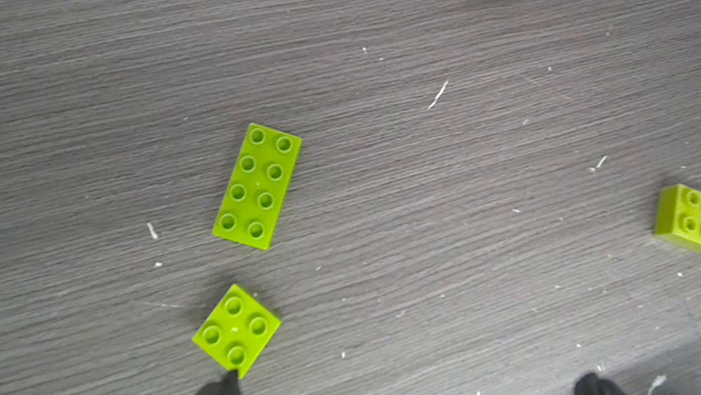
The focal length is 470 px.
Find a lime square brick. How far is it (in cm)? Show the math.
Location: (235, 330)
Endpoints: (212, 312), (263, 350)
Size in pixels = √((263 - 212)² + (350 - 312)²) = 64 px
True size ≈ 3.2 cm
Distance from the camera = focal length · true size / size in pixels = 470 · 3.2 / 64 = 23.5 cm
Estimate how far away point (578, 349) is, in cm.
28.0
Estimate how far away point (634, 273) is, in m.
0.298
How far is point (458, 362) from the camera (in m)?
0.268
